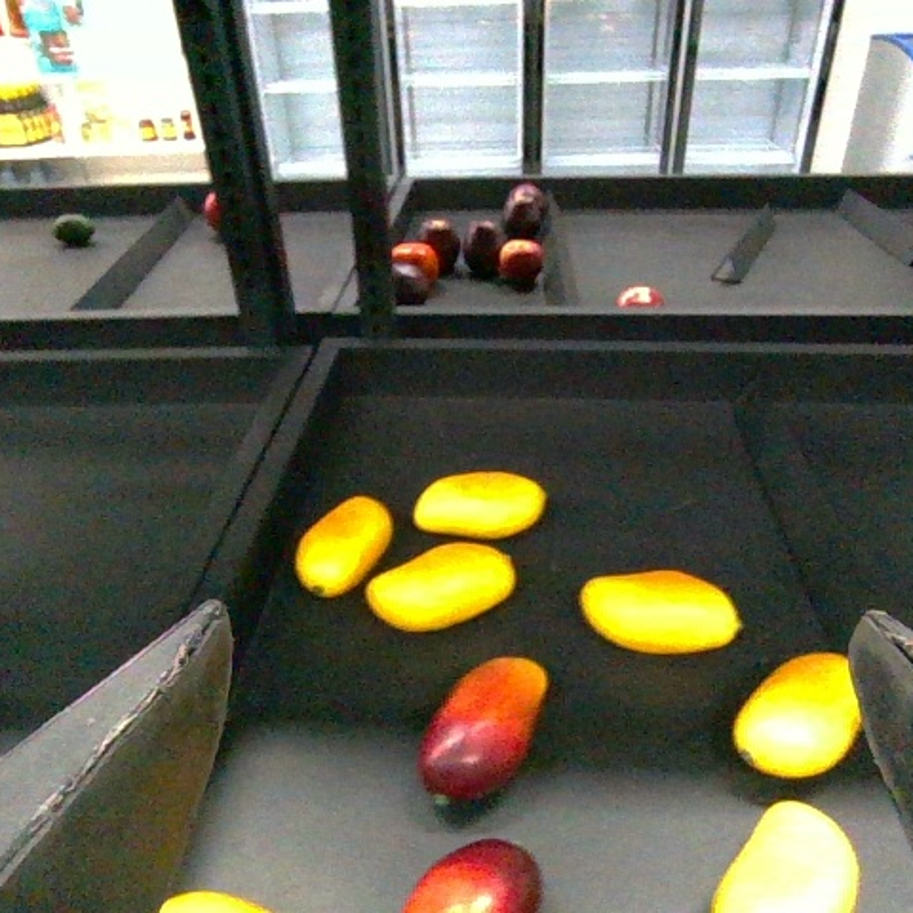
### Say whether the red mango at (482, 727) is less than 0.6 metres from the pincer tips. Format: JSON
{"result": true}

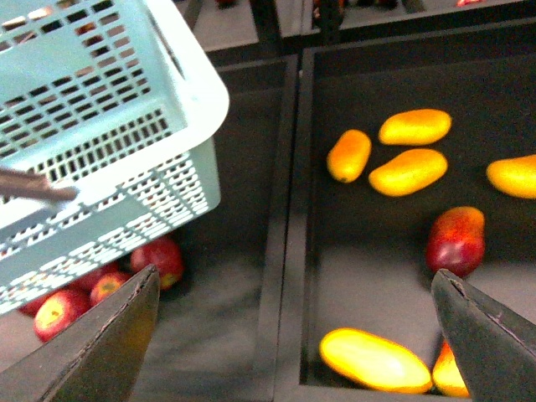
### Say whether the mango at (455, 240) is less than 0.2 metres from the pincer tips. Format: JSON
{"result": false}

